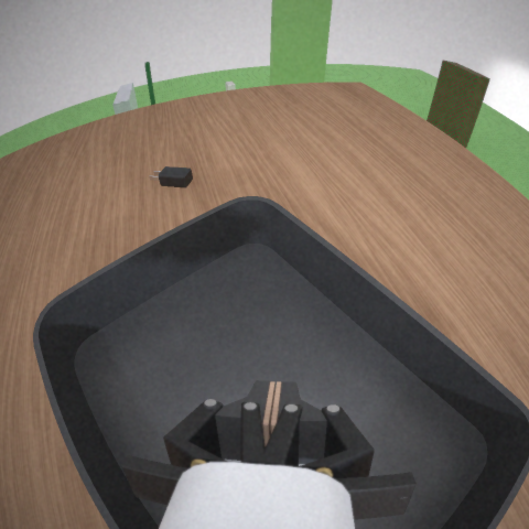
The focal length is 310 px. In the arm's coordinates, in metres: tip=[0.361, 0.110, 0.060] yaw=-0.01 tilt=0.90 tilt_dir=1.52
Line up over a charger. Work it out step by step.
Charger: pixel (173, 176)
Going straight down, the gripper lands at: (277, 435)
Offset right in the picture ≈ -0.153 m
Offset up in the picture ≈ 0.285 m
Picture right, in the arm's axes = (cos(yaw), sin(yaw)) = (cos(-0.01), sin(-0.01)) = (1.000, -0.010)
Picture up, in the arm's axes = (-sin(yaw), cos(yaw)) = (0.010, 1.000)
Move = offset right * picture right + offset up * picture up = -0.153 * (1.000, -0.010) + 0.285 * (0.010, 1.000) = (-0.150, 0.287) m
Goal = tip + move = (0.361, 0.110) + (-0.150, 0.287) = (0.211, 0.397) m
Distance to move = sqrt((-0.150)^2 + 0.287^2) = 0.324 m
Lined up already (within 0.02 m)? 0.324 >= 0.02, so no
